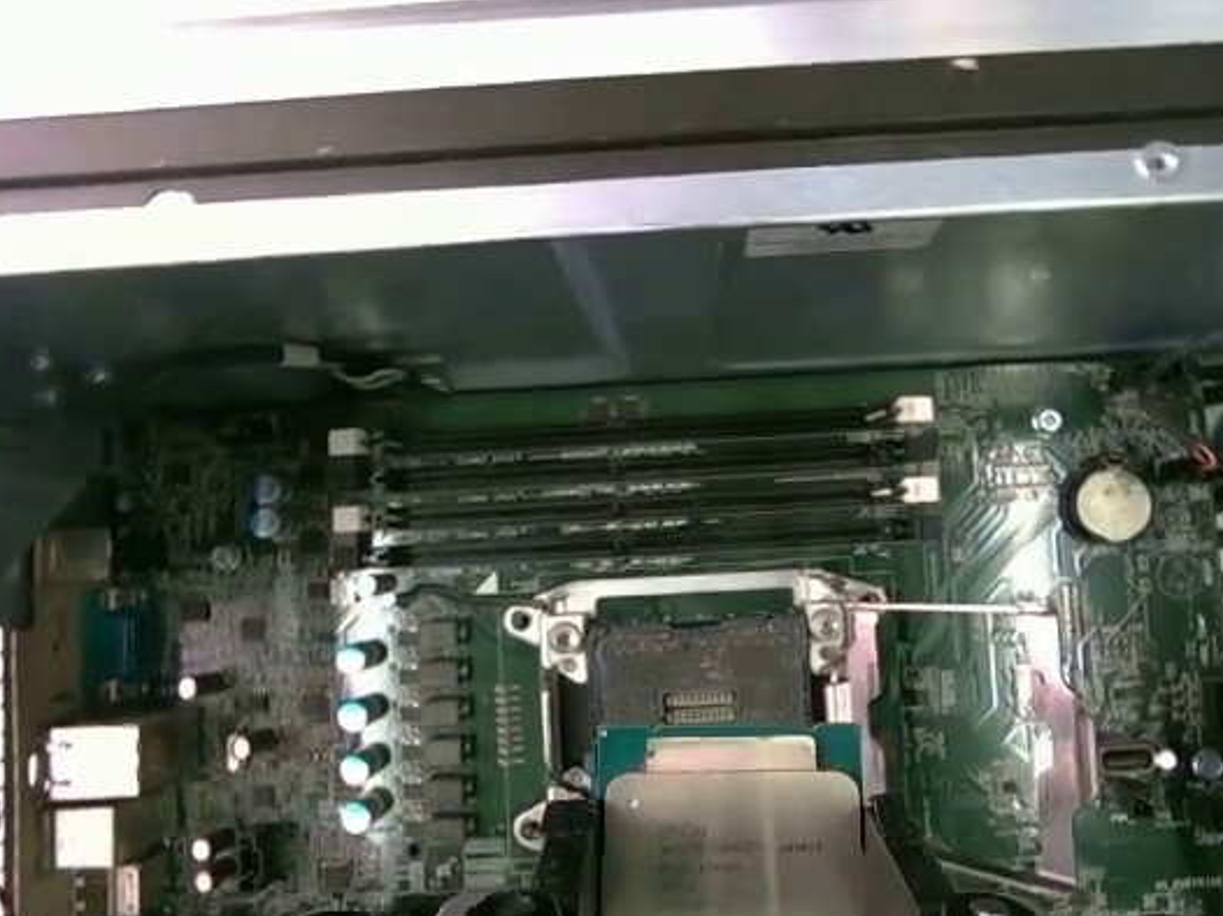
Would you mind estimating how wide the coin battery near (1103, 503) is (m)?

I'd say 0.024 meters.

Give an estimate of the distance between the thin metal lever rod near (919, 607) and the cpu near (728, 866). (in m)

approx 0.115 meters

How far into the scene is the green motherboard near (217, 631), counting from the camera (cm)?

25.3 centimeters or so.

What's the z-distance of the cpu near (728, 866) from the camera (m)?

I'd say 0.151 meters.

